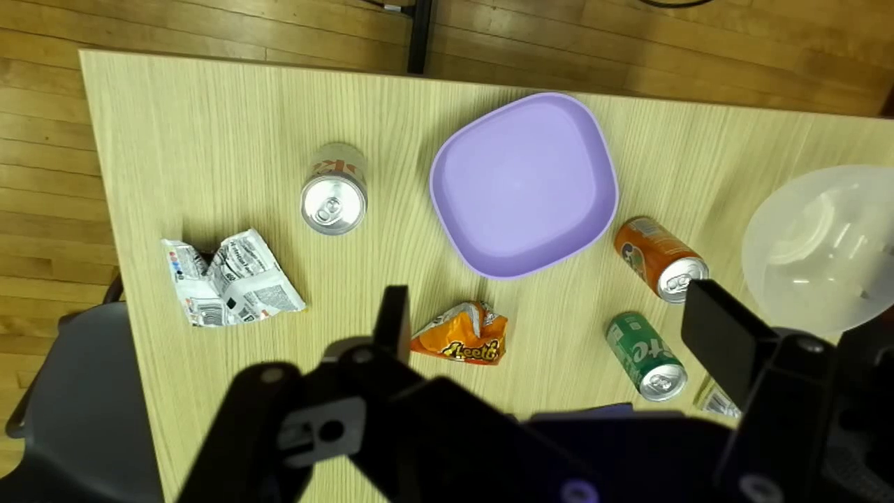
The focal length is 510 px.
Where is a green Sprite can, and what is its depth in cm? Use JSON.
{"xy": [645, 355], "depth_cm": 56.9}
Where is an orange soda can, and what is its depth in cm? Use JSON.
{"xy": [653, 252], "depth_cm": 51.6}
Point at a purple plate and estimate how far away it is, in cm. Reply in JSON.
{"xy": [524, 184], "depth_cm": 54.6}
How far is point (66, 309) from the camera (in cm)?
137.6
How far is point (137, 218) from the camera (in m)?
0.514
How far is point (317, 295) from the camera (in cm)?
57.4
